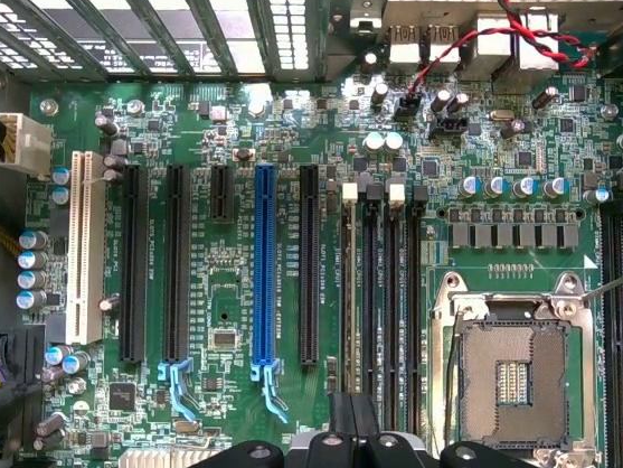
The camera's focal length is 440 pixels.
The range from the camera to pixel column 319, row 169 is 21.2 cm.
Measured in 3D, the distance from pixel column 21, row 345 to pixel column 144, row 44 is 14.0 cm.
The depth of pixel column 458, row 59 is 19.8 cm.
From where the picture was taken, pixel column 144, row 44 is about 18.5 cm away.
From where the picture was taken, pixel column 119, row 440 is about 20.3 cm away.
